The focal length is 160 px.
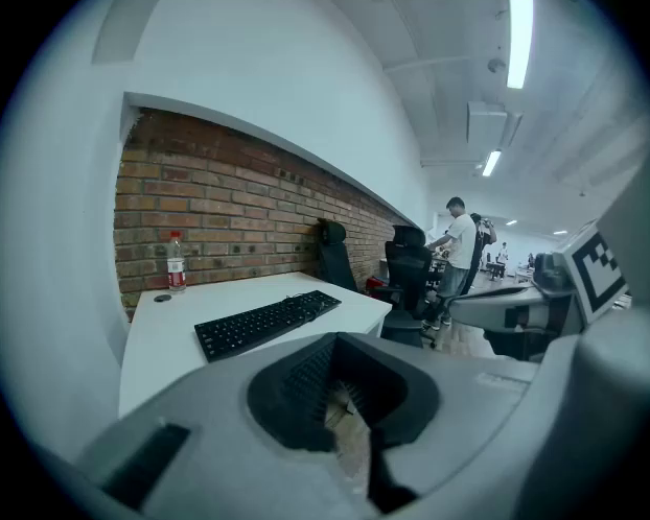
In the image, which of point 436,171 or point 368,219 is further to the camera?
point 436,171

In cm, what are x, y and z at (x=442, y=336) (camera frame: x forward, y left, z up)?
(158.3, -146.0, -97.4)

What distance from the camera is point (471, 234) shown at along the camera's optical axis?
1304 millimetres

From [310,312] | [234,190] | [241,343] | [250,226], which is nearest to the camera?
[241,343]

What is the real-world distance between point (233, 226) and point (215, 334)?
1.667 feet

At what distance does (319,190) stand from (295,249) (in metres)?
0.42

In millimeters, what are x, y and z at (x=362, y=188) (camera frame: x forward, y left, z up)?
(1248, -311, 608)

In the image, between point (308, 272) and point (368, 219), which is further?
point (368, 219)

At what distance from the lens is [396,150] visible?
1.59 m

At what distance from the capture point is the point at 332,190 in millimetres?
1102

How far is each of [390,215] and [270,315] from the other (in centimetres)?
215.3

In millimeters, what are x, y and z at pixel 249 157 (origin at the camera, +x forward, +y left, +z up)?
(627, 359, 480)

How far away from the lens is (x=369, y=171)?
117.6 centimetres

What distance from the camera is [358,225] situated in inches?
58.18

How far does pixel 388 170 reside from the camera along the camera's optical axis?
1466 millimetres

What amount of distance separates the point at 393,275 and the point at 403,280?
0.456 feet

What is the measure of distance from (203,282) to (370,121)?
163.7 cm

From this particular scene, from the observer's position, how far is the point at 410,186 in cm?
221.3

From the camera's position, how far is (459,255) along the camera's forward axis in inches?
54.80

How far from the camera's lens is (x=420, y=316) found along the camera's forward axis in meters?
1.18

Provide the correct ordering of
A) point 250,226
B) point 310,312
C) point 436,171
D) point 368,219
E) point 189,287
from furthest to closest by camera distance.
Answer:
1. point 436,171
2. point 368,219
3. point 250,226
4. point 189,287
5. point 310,312

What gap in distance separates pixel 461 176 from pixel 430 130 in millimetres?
1885
